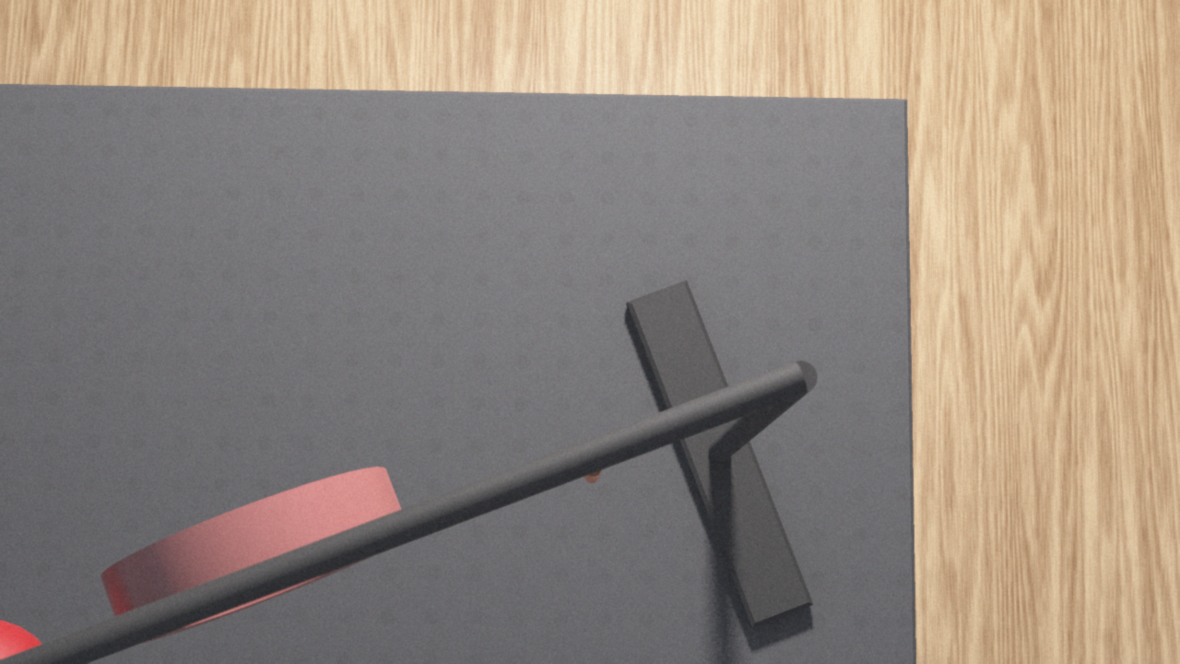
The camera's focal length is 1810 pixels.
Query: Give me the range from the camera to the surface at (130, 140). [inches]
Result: 33.7 in
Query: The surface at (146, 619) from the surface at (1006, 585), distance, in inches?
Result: 40.4 in
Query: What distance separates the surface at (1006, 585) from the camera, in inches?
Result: 57.0 in
